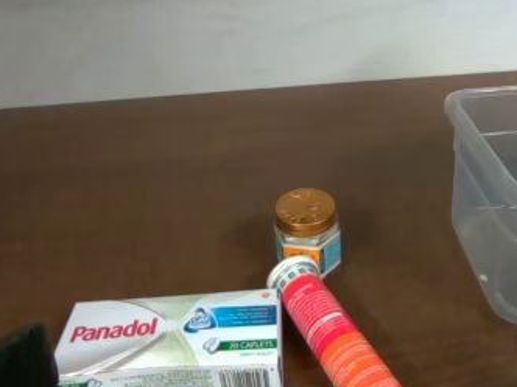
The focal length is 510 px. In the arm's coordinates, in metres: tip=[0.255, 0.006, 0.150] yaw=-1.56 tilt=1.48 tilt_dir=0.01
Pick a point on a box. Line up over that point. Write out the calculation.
Box: at (179, 345)
Spot straight below the gripper: below the image
Error right in the image ≈ -0.071 m
Error up in the image ≈ 0.114 m
Image right, in the arm's axes = (cos(yaw), sin(yaw)) = (cos(-1.56), sin(-1.56)) = (0.011, -1.000)
Image up, in the arm's axes = (-sin(yaw), cos(yaw)) = (1.000, 0.011)
Move = error right × image right + error up × image up = -0.071 × (0.011, -1.000) + 0.114 × (1.000, 0.011) = (0.113, 0.072) m
Target = tip + move = (0.255, 0.006) + (0.113, 0.072) = (0.368, 0.078) m
Length of the move = √(0.113² + 0.072²) = 0.134 m
Lined up already (within 0.02 m)? 0.134 ≥ 0.02, so no
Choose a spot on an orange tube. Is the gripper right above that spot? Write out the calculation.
Orange tube: at (338, 339)
Spot straight below the gripper: below the image
Error right in the image ≈ 0.012 m
Error up in the image ≈ 0.113 m
Image right, in the arm's axes = (cos(yaw), sin(yaw)) = (cos(-1.56), sin(-1.56)) = (0.011, -1.000)
Image up, in the arm's axes = (-sin(yaw), cos(yaw)) = (1.000, 0.011)
Move = error right × image right + error up × image up = 0.012 × (0.011, -1.000) + 0.113 × (1.000, 0.011) = (0.113, -0.011) m
Target = tip + move = (0.255, 0.006) + (0.113, -0.011) = (0.368, -0.005) m
Length of the move = √(0.113² + (-0.011)²) = 0.114 m
Lined up (within 0.02 m)? 0.114 ≥ 0.02, so no
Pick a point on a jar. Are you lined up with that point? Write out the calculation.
Jar: at (307, 226)
Spot straight below the gripper: below the image
Error right in the image ≈ -0.003 m
Error up in the image ≈ 0.188 m
Image right, in the arm's axes = (cos(yaw), sin(yaw)) = (cos(-1.56), sin(-1.56)) = (0.011, -1.000)
Image up, in the arm's axes = (-sin(yaw), cos(yaw)) = (1.000, 0.011)
Move = error right × image right + error up × image up = -0.003 × (0.011, -1.000) + 0.188 × (1.000, 0.011) = (0.188, 0.005) m
Target = tip + move = (0.255, 0.006) + (0.188, 0.005) = (0.443, 0.011) m
Length of the move = √(0.188² + 0.005²) = 0.188 m
Lined up (within 0.02 m)? 0.188 ≥ 0.02, so no
